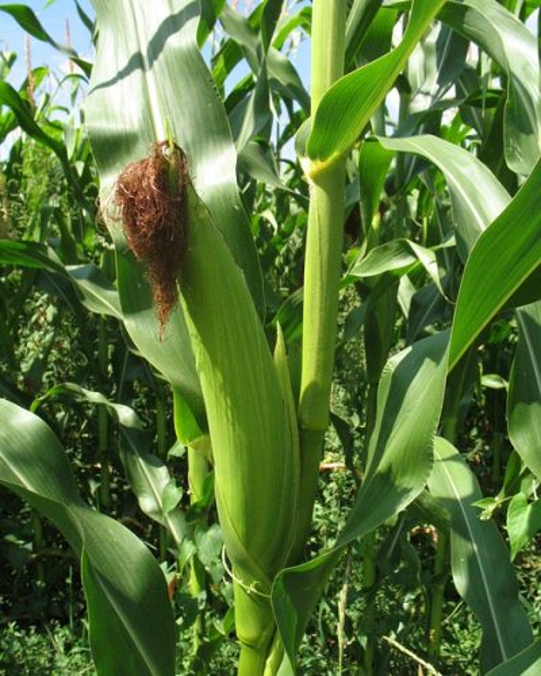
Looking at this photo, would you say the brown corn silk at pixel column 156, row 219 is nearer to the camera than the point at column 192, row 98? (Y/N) Y
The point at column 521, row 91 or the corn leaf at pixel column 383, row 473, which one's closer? The corn leaf at pixel column 383, row 473
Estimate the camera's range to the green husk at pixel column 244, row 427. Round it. Around 0.84 metres
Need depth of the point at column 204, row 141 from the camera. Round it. Around 0.96 metres
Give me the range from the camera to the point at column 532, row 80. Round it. Around 1.03 metres
